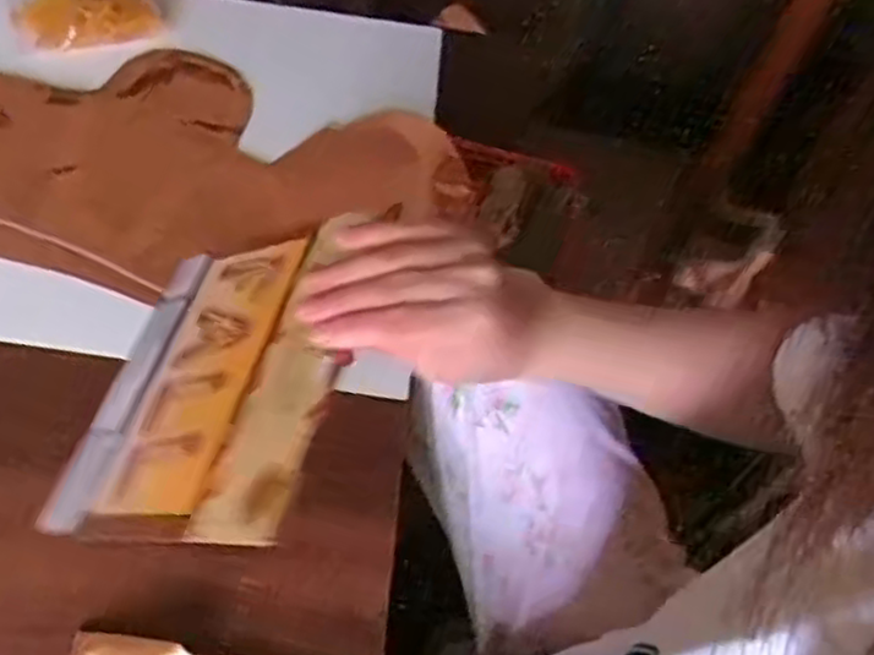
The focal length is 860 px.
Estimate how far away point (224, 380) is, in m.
0.43
